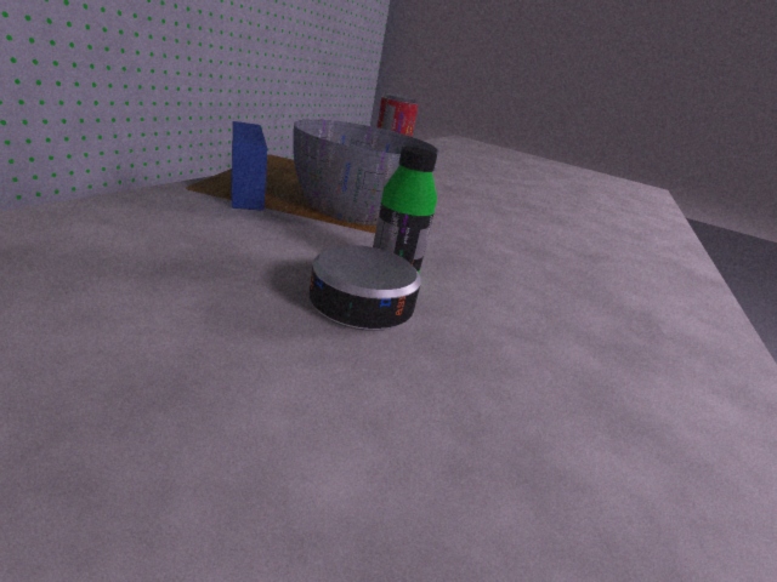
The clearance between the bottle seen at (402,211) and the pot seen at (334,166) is 82 millimetres.
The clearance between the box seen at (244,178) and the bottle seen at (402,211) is 164 millimetres.
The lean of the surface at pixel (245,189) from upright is 0°.
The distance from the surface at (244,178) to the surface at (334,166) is 99 millimetres.
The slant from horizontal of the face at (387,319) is 90°.
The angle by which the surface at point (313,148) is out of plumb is 3°.
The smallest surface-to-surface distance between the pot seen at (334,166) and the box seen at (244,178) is 32 millimetres.
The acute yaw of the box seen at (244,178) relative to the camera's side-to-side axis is 73°.
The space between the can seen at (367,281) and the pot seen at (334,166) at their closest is 125 millimetres.
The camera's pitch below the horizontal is 27°.
